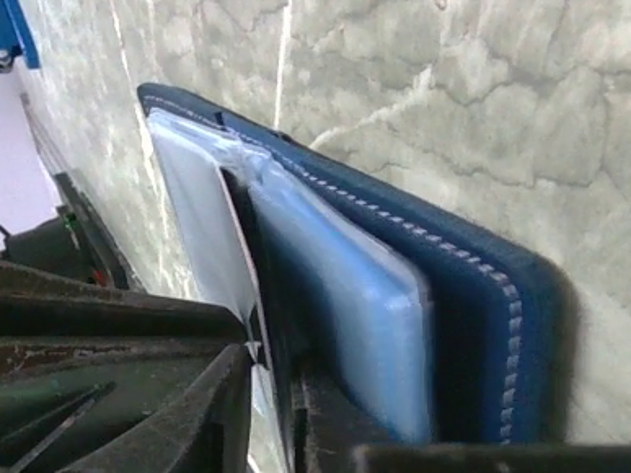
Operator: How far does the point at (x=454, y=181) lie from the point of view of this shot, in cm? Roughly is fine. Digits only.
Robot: 9
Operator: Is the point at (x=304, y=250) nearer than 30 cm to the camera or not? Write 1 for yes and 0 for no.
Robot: 1
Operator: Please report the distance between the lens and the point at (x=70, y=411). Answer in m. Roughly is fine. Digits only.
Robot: 0.16
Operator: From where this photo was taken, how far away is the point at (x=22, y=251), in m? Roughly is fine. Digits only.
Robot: 0.48
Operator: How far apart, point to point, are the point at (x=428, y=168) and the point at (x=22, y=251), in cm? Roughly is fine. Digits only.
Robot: 45
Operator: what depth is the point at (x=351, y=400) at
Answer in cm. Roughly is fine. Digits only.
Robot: 12
